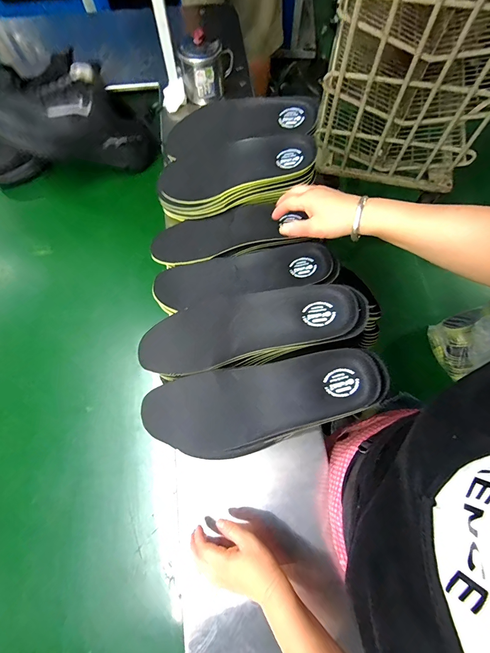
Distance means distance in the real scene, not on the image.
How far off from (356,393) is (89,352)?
0.460 m

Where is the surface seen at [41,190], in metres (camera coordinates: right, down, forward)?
(-0.458, -0.306, 0.713)

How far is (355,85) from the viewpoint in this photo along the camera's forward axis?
1.158 m

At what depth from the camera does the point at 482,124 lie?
1.171m

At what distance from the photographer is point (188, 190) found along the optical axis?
1.896ft

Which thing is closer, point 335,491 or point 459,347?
point 335,491

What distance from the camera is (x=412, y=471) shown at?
0.807 feet

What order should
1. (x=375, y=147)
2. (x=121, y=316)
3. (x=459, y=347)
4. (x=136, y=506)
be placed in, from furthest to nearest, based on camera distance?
1. (x=375, y=147)
2. (x=459, y=347)
3. (x=121, y=316)
4. (x=136, y=506)

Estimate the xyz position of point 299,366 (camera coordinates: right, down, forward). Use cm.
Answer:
(7.2, 5.3, 42.0)

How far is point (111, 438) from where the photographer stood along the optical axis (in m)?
0.540

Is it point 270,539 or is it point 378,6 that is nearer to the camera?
point 270,539

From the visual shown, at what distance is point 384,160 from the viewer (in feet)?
4.683

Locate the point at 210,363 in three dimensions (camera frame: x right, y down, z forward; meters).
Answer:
(-0.051, 0.054, 0.464)

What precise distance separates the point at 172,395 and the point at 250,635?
33.7 centimetres

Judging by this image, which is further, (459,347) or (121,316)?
(459,347)

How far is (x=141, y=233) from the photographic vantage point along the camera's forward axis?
25.38 inches

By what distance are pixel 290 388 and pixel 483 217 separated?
286 millimetres

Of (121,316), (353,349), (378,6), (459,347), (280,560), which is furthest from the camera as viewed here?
(459,347)

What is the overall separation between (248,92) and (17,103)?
1.785ft

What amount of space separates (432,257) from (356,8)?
103.4 centimetres

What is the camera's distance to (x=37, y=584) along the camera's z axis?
1.522 feet

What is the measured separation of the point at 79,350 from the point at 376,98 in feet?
4.469

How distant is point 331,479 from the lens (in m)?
0.461
